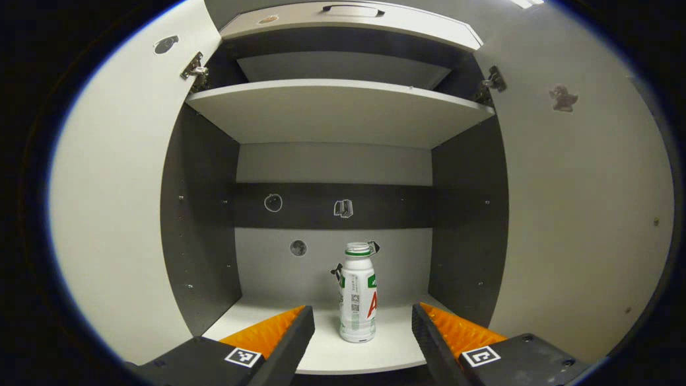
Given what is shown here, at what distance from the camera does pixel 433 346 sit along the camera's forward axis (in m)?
0.078

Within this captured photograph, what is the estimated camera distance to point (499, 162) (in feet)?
0.858

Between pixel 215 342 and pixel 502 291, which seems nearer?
pixel 215 342

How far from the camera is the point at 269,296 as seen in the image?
45.1 cm

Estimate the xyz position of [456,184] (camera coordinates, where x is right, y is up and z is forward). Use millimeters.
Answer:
(237, 25, 398)

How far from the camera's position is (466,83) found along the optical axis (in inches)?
12.60

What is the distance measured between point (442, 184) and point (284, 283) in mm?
467

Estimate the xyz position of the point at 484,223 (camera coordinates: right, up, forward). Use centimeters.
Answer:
(23.9, -5.4, 29.7)

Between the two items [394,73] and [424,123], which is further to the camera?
[394,73]

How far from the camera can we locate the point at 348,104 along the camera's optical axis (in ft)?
1.029

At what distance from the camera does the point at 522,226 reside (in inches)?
7.86

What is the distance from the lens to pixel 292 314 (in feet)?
0.417

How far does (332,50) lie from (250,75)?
0.711ft

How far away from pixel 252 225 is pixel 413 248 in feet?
1.302

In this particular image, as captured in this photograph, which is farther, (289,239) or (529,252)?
(289,239)

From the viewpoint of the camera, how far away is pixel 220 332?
10.31 inches

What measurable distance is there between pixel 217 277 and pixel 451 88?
68.4cm
